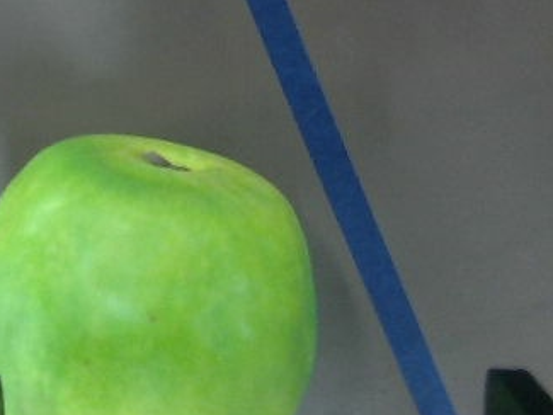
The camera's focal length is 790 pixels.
The apple at 142,313: lateral and vertical shift needed to align the TCP in cm? Tell me briefly. Shift it 2.0 cm left and 1.7 cm up.
